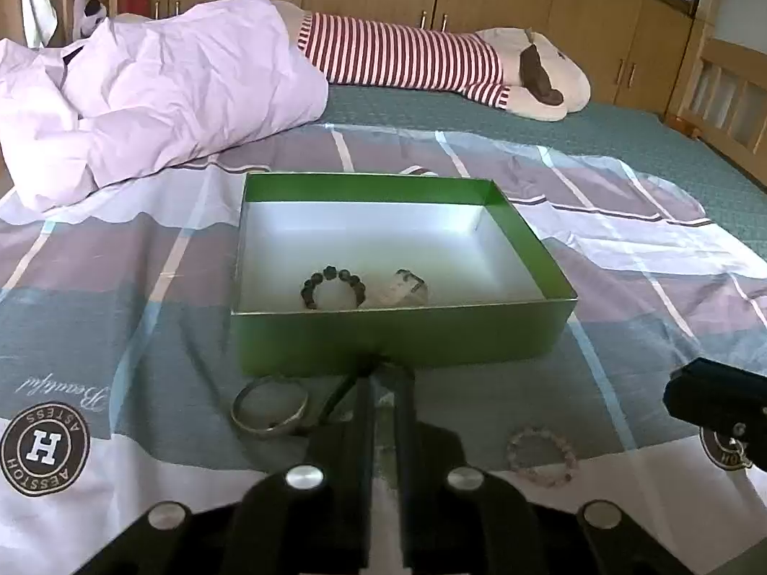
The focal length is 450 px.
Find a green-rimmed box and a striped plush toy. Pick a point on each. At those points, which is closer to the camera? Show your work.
Green-rimmed box: at (454, 252), depth ≈ 49.6 cm
Striped plush toy: at (514, 70), depth ≈ 99.5 cm
Depths: 49.6 < 99.5
Answer: green-rimmed box
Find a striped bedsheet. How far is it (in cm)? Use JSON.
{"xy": [93, 307], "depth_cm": 35.1}
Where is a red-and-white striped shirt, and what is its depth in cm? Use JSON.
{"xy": [353, 50], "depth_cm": 94.4}
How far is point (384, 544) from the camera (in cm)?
23.8
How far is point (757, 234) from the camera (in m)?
0.742
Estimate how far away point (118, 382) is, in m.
0.278
